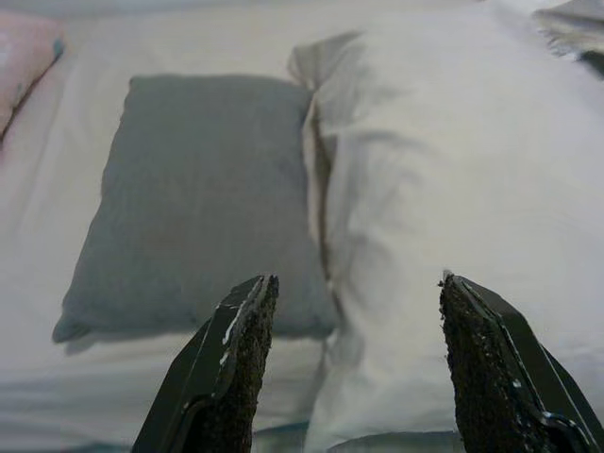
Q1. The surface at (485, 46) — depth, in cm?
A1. 43.9cm

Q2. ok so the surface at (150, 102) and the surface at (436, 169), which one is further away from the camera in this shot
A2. the surface at (150, 102)

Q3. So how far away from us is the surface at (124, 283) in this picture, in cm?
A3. 37.2cm

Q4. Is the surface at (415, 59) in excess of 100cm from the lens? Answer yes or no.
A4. no

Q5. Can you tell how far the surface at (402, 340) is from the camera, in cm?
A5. 29.5cm

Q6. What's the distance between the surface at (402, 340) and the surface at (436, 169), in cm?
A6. 15.4cm

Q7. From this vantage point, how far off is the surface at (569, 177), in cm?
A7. 33.4cm

